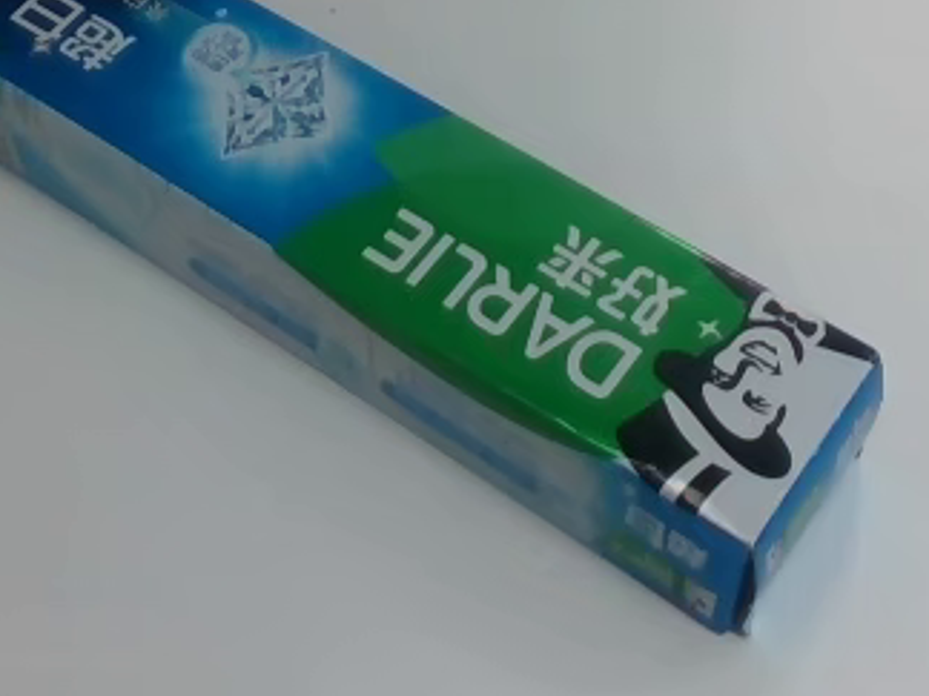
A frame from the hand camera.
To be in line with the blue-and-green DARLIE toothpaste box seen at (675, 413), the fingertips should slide 2.2 inches right.
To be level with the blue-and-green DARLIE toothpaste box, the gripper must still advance 8.3 inches.
